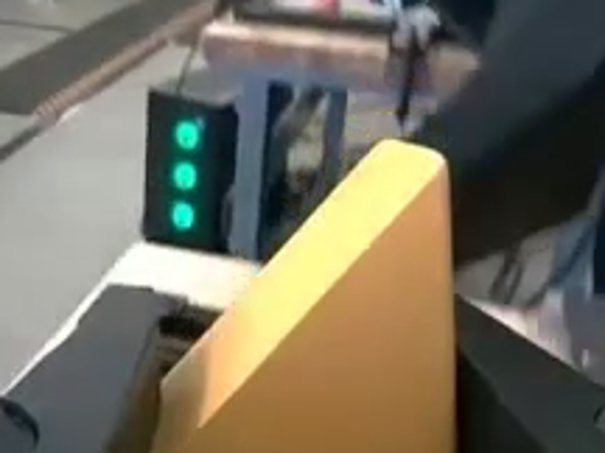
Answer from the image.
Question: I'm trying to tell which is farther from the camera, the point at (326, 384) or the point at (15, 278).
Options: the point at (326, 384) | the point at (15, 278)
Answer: the point at (15, 278)

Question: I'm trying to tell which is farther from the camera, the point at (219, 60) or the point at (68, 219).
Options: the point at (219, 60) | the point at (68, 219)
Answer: the point at (68, 219)

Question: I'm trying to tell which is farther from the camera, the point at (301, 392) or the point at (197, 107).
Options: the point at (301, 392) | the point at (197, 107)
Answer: the point at (197, 107)

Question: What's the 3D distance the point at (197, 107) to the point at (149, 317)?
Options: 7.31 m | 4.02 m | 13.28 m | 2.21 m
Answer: 2.21 m

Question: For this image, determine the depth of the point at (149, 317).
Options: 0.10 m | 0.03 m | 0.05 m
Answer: 0.10 m

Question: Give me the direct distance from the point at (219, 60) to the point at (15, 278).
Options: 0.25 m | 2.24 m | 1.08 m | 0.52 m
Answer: 1.08 m

